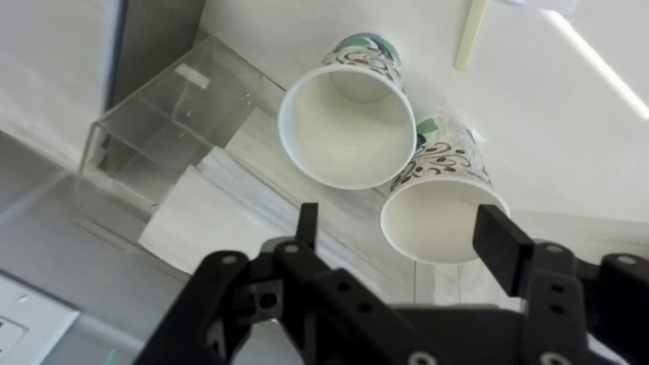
Query: What is the distance between the camera and the surface at (126, 187) (centimetres)?
Result: 31.7 cm
Query: What depth would a depth sensor at the camera report for the surface at (283, 225) (centimetres)?
Result: 26.5 cm
Query: camera-to-surface at (588, 40) minus camera-to-surface at (462, 309) (centimetres)?
Result: 17.9 cm
Query: What is the Euclidean distance between the surface at (523, 72) and the surface at (193, 110) (centimetres)?
Result: 27.1 cm
